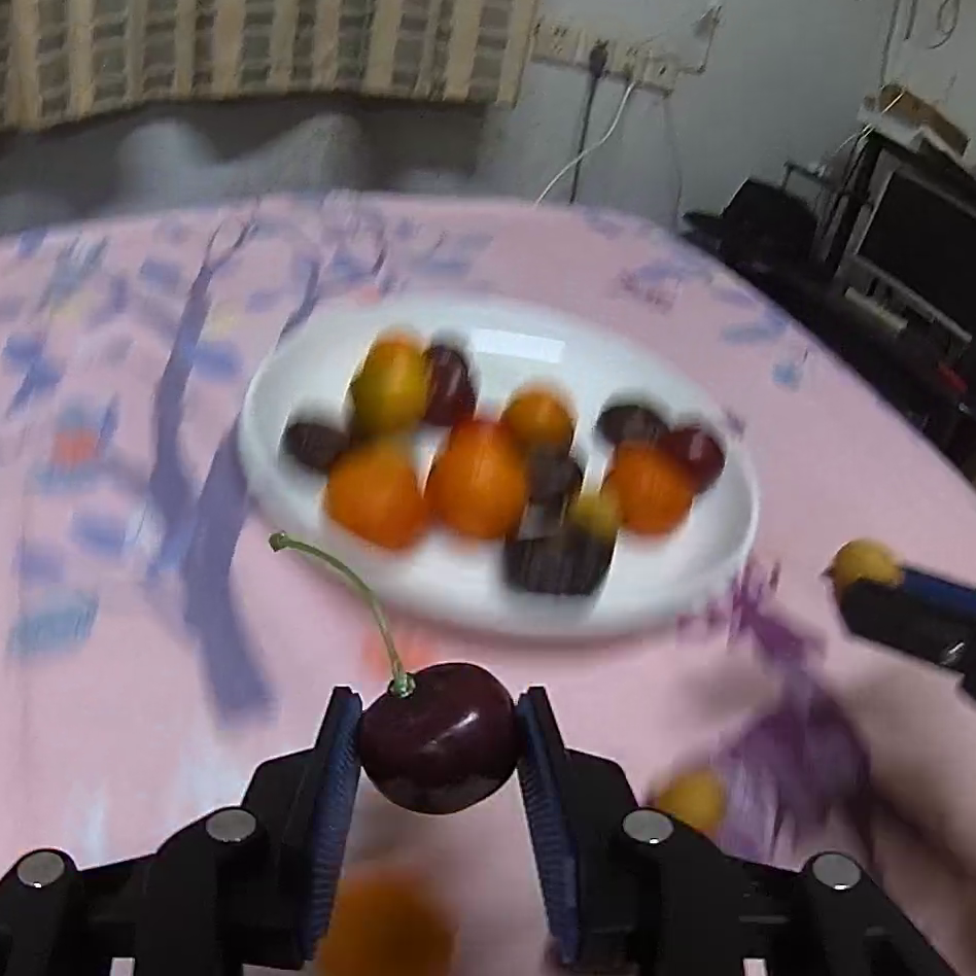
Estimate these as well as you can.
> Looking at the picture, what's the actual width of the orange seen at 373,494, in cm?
3.6 centimeters
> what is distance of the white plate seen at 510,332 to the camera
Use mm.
384 millimeters
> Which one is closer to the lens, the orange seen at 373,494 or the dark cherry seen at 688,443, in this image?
the orange
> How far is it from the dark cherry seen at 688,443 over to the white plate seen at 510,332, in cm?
14.7 centimeters
